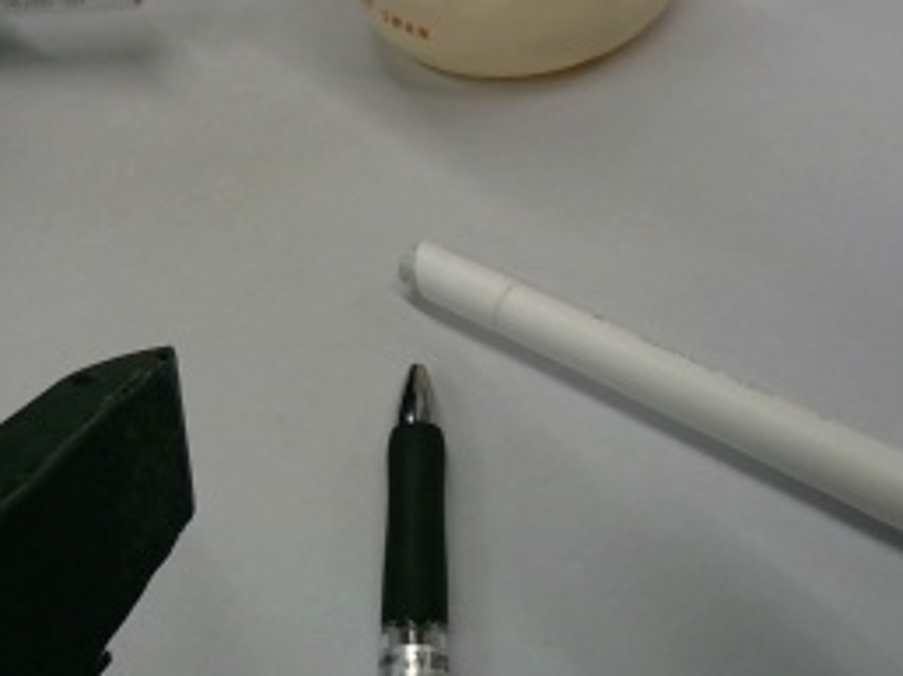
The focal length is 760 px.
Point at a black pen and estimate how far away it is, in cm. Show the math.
Position in the image: (418, 506)
Opposite edges: (386, 551), (446, 551)
Span in pixels = 446 - 386 = 60 px
Physical span: about 1.1 cm
Distance from the camera = focal length * physical span / span in pixels = 760 * 1.1 / 60 = 13.9 cm
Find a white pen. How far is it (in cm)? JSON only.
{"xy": [656, 380], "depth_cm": 15.1}
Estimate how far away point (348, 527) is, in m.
0.150
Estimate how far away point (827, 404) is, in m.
0.152
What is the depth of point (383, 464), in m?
0.157
